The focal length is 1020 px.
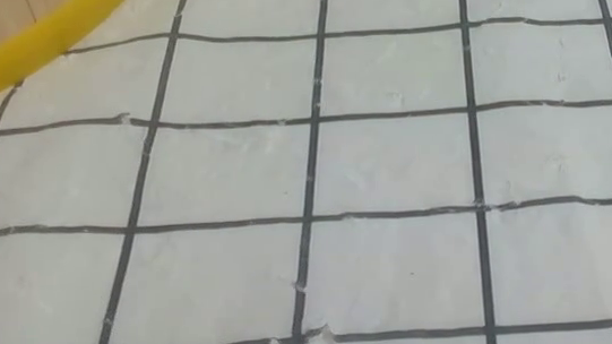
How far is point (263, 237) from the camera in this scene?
285mm

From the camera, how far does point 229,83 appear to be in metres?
0.331

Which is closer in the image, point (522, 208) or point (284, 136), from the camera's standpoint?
point (522, 208)

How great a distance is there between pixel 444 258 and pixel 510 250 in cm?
1.8

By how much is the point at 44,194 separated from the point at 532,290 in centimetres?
14.1

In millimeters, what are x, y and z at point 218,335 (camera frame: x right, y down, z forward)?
(-21, 40, 265)

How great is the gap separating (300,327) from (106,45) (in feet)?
0.447

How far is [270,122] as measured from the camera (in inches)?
12.43

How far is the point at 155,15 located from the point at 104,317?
0.408ft

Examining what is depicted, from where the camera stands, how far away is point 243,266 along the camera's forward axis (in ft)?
0.915

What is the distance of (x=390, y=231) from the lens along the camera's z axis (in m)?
0.280

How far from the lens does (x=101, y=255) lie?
11.34 inches

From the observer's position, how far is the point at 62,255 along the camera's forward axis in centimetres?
29.0

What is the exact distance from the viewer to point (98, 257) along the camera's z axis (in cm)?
28.8

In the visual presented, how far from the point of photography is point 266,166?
11.92 inches

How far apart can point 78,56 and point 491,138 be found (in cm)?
14.1

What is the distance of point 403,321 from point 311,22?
127 mm

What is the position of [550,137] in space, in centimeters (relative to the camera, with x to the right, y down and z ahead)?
(7.1, -1.0, 29.5)

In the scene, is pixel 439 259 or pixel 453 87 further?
pixel 453 87

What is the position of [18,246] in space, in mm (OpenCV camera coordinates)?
(-76, 19, 295)
